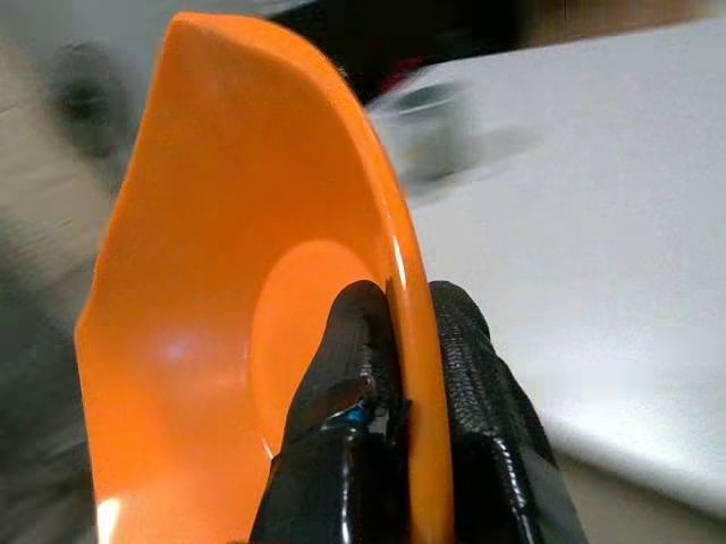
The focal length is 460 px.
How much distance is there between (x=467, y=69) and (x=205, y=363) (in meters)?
0.836

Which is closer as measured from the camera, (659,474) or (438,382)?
(438,382)

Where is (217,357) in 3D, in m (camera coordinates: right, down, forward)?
(-0.058, 0.037, 0.183)

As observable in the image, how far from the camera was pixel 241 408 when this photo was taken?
0.581 ft

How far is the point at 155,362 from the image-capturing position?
0.188 meters

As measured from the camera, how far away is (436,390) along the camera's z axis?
0.061 meters

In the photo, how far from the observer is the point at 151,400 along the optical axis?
0.187 meters

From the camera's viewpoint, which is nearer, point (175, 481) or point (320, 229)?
point (320, 229)

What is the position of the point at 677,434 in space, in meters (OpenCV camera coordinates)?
(0.149, 0.080, 0.215)

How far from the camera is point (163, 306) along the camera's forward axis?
0.184m

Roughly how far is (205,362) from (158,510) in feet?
0.187

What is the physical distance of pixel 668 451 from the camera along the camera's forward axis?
0.693ft

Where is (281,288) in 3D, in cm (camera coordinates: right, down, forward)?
(-2.7, 0.8, 15.5)

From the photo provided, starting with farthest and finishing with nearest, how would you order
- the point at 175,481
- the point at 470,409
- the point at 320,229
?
1. the point at 175,481
2. the point at 320,229
3. the point at 470,409

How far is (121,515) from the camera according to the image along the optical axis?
0.567 feet

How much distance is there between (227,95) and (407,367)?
0.083 m

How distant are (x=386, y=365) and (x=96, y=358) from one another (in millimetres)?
173

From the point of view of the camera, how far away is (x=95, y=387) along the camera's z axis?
0.190 metres

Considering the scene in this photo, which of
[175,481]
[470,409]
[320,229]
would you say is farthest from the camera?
[175,481]

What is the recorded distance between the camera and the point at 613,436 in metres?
0.224

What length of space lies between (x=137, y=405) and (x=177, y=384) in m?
0.019

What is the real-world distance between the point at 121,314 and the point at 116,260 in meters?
0.025

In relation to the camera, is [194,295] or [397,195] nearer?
[397,195]
